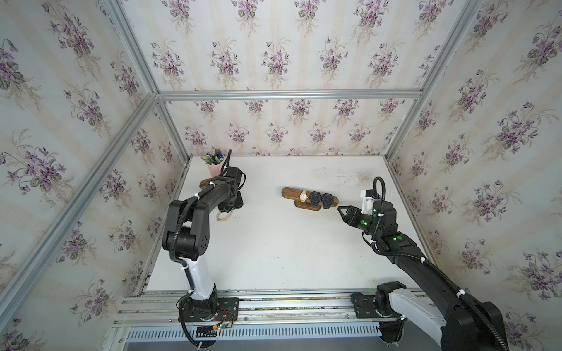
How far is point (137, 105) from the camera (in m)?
0.850
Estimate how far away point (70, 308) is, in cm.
58.0
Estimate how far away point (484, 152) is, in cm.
71.3
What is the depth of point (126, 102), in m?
0.793
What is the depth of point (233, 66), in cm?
89.7
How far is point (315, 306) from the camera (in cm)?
75.5
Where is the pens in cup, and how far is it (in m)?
(215, 159), 1.034 m
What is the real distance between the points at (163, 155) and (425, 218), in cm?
127.0
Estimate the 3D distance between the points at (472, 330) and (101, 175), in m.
0.959
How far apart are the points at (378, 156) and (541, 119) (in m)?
0.696
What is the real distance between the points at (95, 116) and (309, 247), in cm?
87.8
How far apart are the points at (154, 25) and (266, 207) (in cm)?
82.3
